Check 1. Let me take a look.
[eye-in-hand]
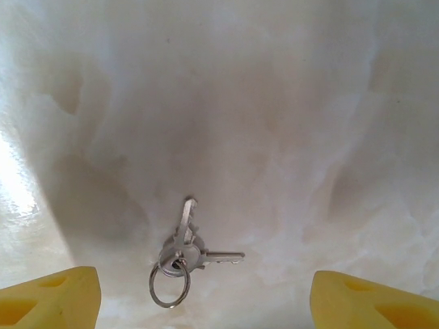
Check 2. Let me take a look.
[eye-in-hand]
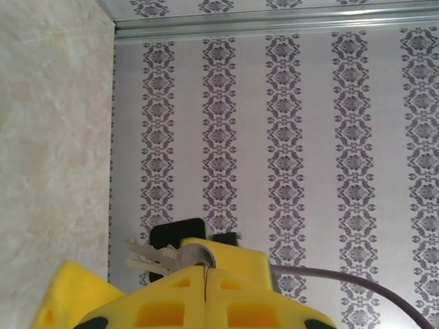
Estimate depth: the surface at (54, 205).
about 41.3 cm
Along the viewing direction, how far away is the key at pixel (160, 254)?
about 20.3 cm
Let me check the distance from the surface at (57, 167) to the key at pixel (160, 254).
about 28.8 cm
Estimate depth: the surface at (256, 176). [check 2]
about 65.7 cm
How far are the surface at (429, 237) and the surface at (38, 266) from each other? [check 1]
about 14.9 cm
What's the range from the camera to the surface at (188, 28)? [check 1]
about 7.1 cm
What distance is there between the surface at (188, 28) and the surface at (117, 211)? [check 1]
about 5.6 cm
